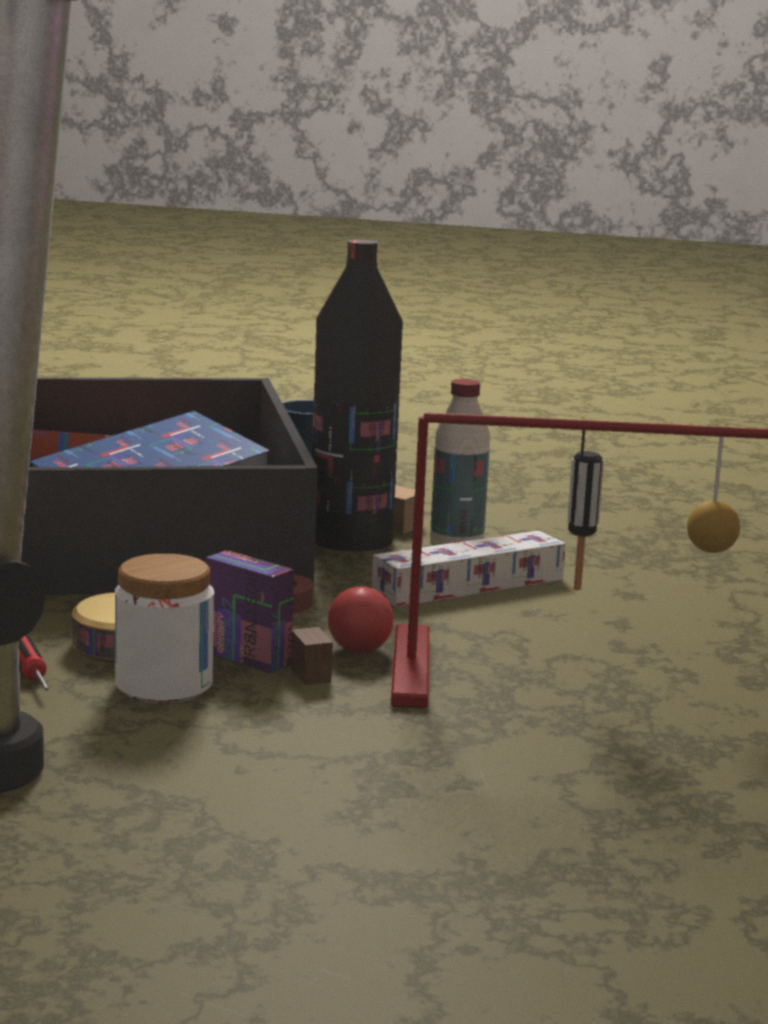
How far apart, point to point, are the box near (x=471, y=567) and pixel (x=62, y=419)?
[1] 0.6 m
[2] 0.8 m
[1] 0.6 m

distance camera the bottle near (x=357, y=407)
[1] 0.8 m
[2] 1.6 m
[3] 3.5 m
[2] 1.6 m

How far from the camera would you say pixel (x=205, y=572) is?
[1] 0.5 m
[2] 1.3 m
[3] 0.3 m
[4] 0.8 m
[2] 1.3 m

Can you tell me whether pixel (x=503, y=69) or the screwdriver near (x=584, y=503) is closer to the camera?
[1] pixel (x=503, y=69)
[2] the screwdriver near (x=584, y=503)
[2] the screwdriver near (x=584, y=503)

If I'm looking through this camera, how far away is the box near (x=471, y=567)?
[1] 2.6 m
[2] 1.6 m
[3] 0.9 m
[4] 4.2 m
[2] 1.6 m

I need to know which of pixel (x=62, y=419) and the ball near (x=713, y=526) is farther from the camera.
[1] pixel (x=62, y=419)
[2] the ball near (x=713, y=526)
[1] pixel (x=62, y=419)

